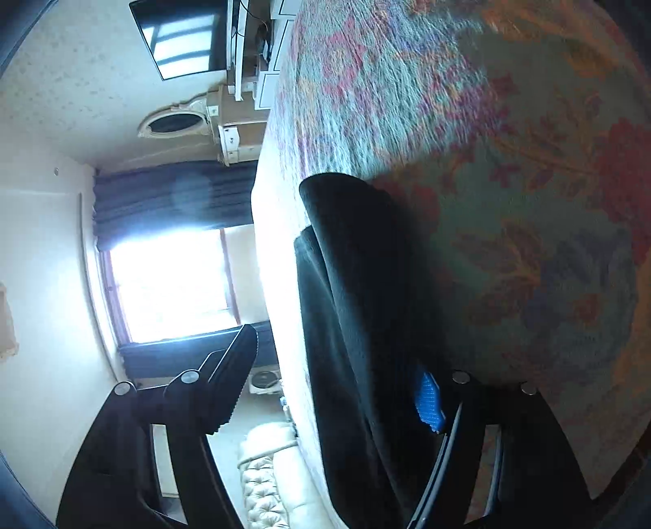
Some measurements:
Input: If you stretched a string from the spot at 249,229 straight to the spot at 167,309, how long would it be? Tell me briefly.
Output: Between the spot at 249,229 and the spot at 167,309, the distance is 5 feet.
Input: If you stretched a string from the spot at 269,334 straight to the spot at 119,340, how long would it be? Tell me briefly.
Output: Between the spot at 269,334 and the spot at 119,340, the distance is 7 feet.
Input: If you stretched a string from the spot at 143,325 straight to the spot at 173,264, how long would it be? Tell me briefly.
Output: Between the spot at 143,325 and the spot at 173,264, the distance is 3 feet.
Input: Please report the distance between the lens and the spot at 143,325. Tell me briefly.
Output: The camera is separated from the spot at 143,325 by 9 feet.
